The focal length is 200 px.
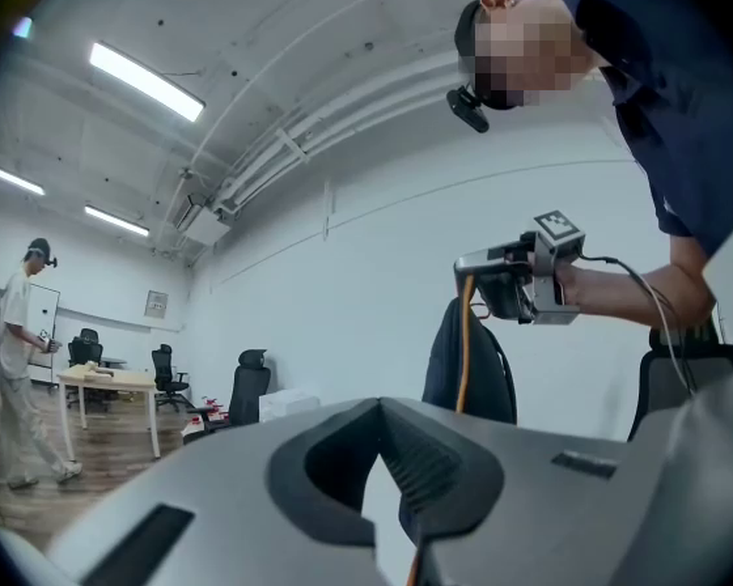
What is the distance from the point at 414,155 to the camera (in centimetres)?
141.4

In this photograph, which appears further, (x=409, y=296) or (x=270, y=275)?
(x=270, y=275)

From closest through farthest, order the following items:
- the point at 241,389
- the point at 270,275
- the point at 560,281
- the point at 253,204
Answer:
the point at 560,281 → the point at 241,389 → the point at 270,275 → the point at 253,204

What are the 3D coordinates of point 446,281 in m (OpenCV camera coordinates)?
(0.439, -0.064, 1.026)

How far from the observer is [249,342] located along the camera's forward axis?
187.8 centimetres

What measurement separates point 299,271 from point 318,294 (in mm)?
364

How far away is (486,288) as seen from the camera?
0.271m

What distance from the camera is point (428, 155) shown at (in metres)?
1.340

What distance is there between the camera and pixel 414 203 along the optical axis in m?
1.263

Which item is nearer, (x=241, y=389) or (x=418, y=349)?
(x=418, y=349)

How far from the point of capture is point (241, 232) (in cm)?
272.2

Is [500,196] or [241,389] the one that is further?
[241,389]

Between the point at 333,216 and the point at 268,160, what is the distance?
41.49 inches

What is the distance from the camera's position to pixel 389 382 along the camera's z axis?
104.7 cm

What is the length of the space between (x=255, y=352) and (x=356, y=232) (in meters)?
1.308

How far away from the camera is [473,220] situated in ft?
3.379

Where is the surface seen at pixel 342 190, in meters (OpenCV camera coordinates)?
(-0.233, -0.968, 1.747)

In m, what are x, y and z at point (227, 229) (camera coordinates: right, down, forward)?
(-2.061, -0.952, 2.547)

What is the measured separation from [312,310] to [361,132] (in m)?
2.006

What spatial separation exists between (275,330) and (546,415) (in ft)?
6.495

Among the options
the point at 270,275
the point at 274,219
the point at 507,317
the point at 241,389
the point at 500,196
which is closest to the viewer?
the point at 507,317

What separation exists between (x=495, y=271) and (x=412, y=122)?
2085 millimetres

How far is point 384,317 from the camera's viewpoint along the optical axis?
3.830 ft
